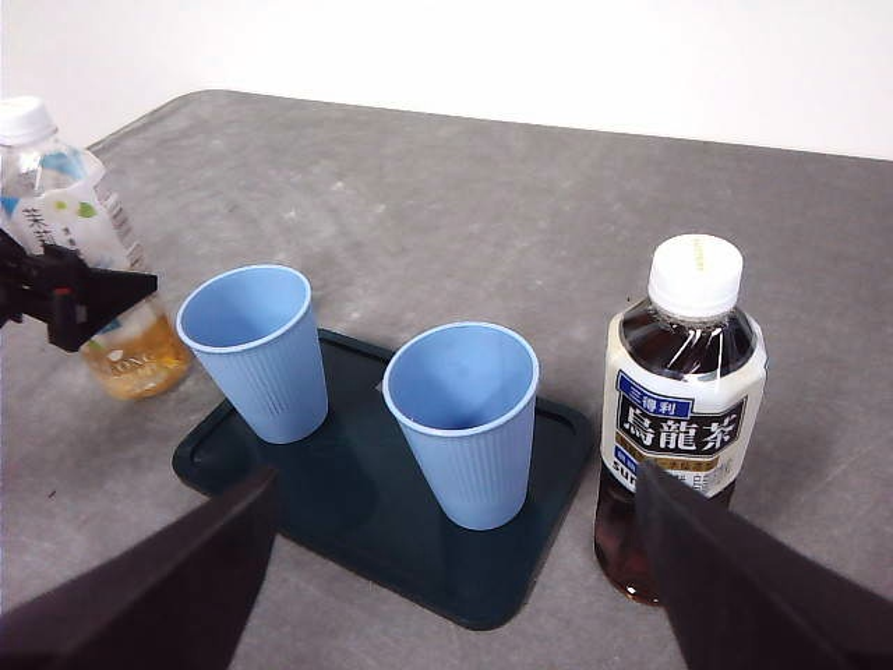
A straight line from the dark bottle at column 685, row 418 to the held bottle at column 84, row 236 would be thirty-six centimetres long.
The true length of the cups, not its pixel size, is twelve centimetres.
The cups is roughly eight centimetres across.
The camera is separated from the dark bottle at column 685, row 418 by twenty-four centimetres.
